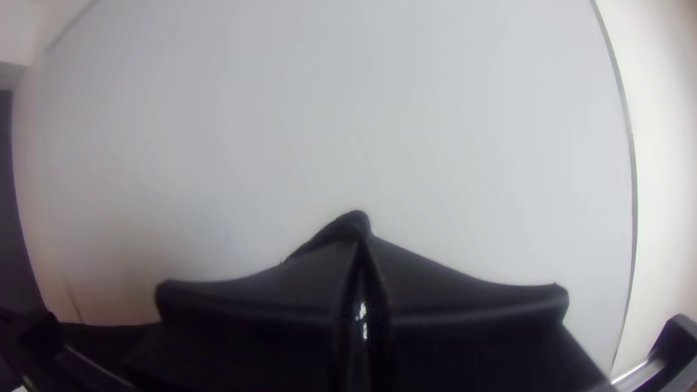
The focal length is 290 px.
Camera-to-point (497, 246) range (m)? About 0.506 m
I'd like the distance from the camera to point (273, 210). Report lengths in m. About 0.539 m
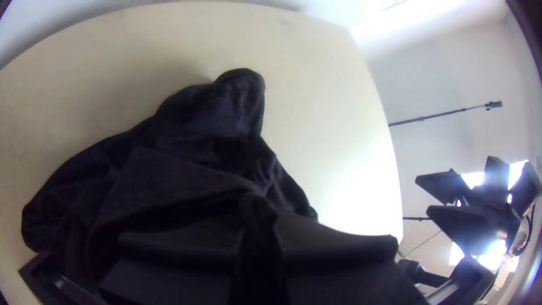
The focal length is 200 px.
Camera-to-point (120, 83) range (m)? About 0.168 m
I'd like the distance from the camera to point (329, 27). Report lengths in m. About 0.400 m
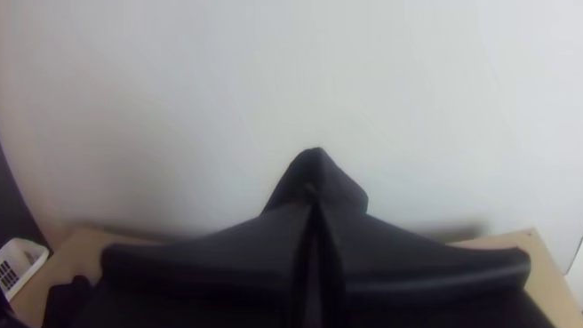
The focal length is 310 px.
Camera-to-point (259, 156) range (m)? About 0.649 m
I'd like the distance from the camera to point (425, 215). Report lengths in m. About 0.630 m
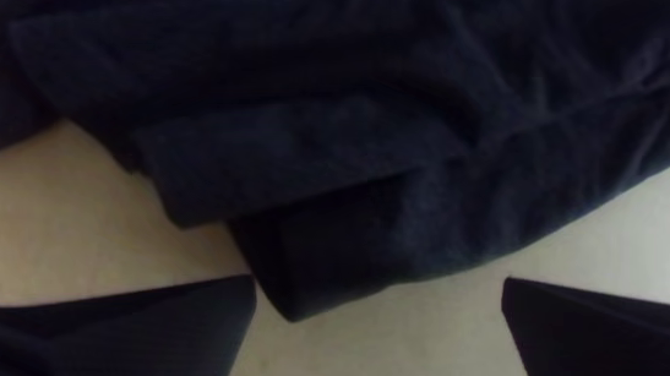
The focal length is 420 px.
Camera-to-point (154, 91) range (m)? About 0.134 m
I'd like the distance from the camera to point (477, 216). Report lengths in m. About 0.131 m
